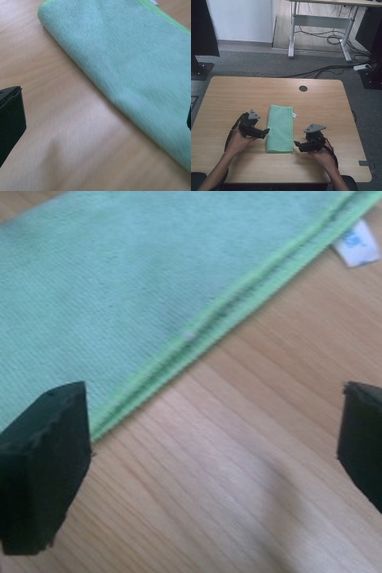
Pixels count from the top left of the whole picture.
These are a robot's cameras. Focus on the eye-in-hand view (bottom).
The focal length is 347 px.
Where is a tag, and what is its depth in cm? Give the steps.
Position in the image: (357, 245)
Edges: (347, 231), (369, 263)
Apparent size = sqrt((369 - 347)^2 + (263 - 231)^2) = 39 px
Real size: about 2.2 cm
Depth = focal length * real size / apparent size = 347 * 2.2 / 39 = 19.6 cm
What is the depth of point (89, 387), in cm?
14.2
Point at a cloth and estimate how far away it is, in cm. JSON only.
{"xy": [110, 293], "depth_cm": 16.7}
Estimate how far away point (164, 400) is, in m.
0.144
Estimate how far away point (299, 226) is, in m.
0.185
